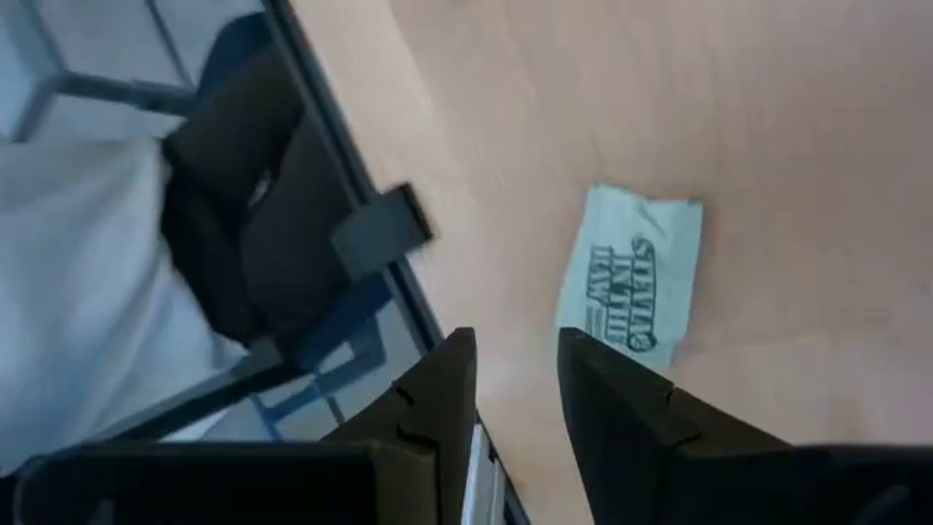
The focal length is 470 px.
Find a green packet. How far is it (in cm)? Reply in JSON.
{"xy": [627, 290], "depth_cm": 13.7}
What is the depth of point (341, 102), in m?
0.192
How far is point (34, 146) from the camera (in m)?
0.470
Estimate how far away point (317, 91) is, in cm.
19.7
